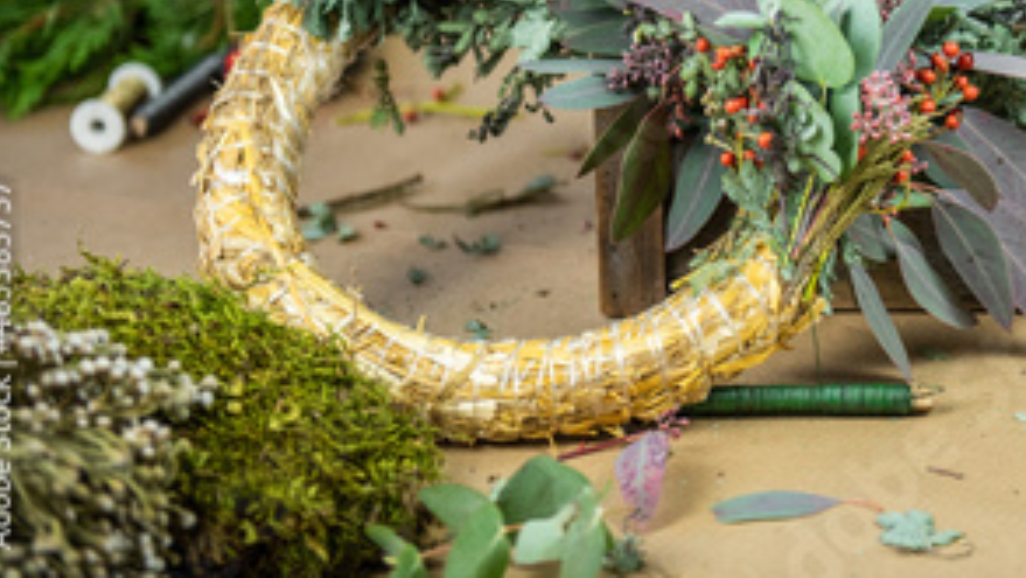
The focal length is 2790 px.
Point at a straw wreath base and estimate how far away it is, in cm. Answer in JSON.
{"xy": [435, 362], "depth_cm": 105.9}
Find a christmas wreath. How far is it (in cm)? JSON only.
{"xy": [660, 26], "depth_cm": 107.3}
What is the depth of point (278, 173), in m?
1.12
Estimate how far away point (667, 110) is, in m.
1.10
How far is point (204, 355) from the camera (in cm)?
100.5
